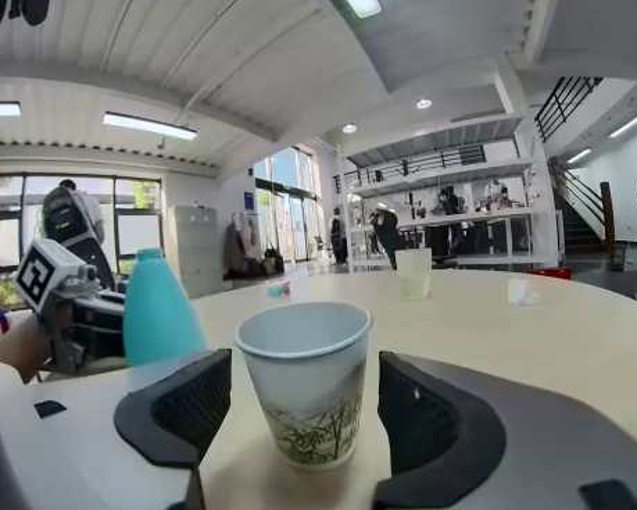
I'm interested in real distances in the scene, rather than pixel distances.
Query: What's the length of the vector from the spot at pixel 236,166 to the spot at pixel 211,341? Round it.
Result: 453 cm.
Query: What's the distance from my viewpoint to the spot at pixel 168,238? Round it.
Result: 346 cm.
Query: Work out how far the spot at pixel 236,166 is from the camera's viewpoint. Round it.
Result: 403 cm.
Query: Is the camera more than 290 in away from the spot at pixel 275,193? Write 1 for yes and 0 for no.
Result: 0
